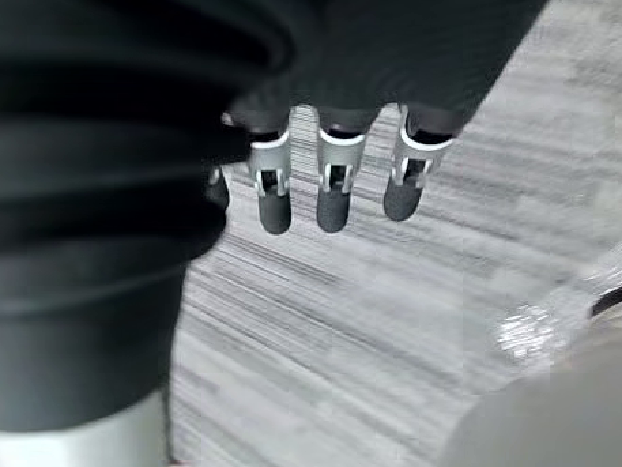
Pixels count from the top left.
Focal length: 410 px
Checking the spot at (383, 356) against the spot at (102, 143), the farther from the camera turns out to be the spot at (383, 356).
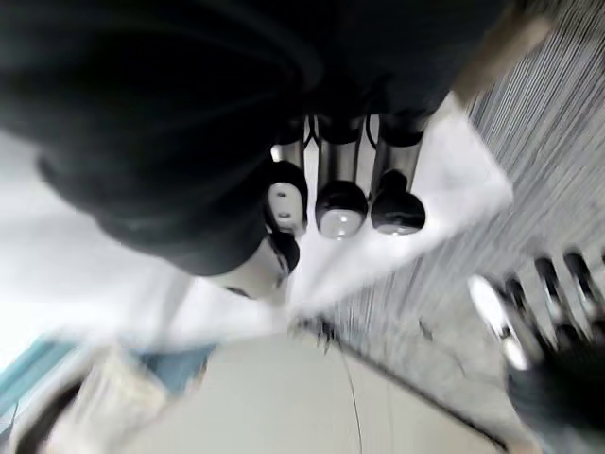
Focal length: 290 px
Checking the spot at (417, 273) against the spot at (380, 392), the farther from the camera turns out to be the spot at (380, 392).
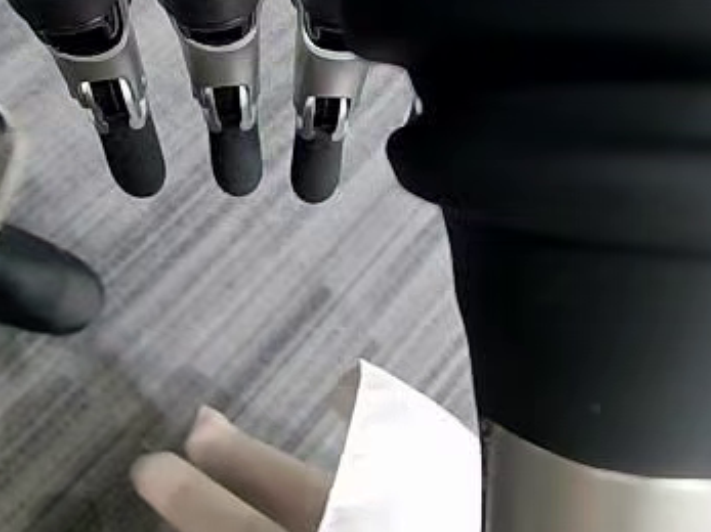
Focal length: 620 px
Checking the spot at (244, 168) against the spot at (171, 273), the farther from the camera turns out to be the spot at (171, 273).
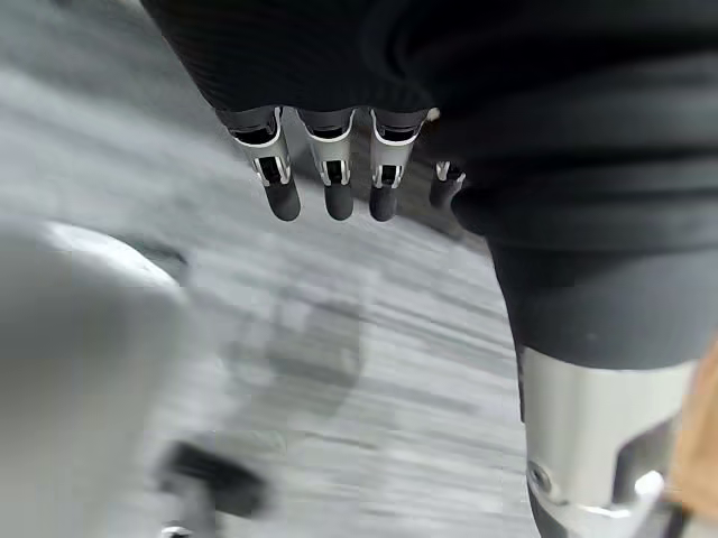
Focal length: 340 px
Checking the spot at (244, 120) against the spot at (561, 146), the farther from the camera turns out to be the spot at (244, 120).
